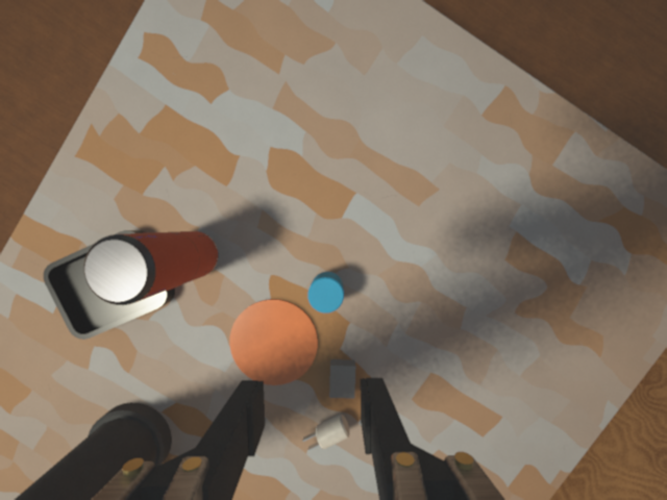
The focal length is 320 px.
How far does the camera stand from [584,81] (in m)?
1.05

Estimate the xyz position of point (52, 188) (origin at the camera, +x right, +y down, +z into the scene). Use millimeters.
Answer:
(-317, -70, 362)

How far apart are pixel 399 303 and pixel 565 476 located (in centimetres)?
28.9

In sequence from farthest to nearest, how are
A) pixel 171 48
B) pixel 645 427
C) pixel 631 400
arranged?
pixel 631 400 → pixel 645 427 → pixel 171 48

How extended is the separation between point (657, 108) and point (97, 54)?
185.6 cm

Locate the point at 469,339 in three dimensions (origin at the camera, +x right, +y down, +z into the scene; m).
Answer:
(0.157, 0.103, 0.370)

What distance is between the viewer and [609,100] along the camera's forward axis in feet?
3.46

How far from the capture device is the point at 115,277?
23.3cm

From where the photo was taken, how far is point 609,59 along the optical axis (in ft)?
3.43

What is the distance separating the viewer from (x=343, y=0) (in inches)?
13.50

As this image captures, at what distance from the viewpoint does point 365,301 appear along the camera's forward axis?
1.208ft

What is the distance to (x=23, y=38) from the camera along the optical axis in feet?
3.48

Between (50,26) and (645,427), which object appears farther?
(50,26)

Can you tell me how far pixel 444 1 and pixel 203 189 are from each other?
112.0cm

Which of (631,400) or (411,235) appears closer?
(411,235)

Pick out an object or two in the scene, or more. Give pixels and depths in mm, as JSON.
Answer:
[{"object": "cylinder", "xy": [326, 292], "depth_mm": 324}, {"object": "plug", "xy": [329, 432], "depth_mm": 355}, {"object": "coaster", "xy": [273, 342], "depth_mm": 369}, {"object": "can", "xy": [147, 264], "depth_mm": 233}, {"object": "tray", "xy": [84, 303], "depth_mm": 369}, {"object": "block", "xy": [342, 378], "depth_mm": 359}]

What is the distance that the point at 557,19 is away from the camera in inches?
40.84

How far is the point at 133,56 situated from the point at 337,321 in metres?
0.37
